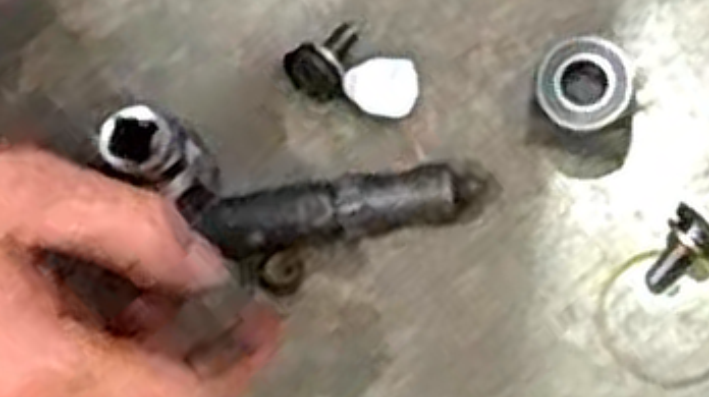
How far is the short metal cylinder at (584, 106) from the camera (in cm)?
47.0
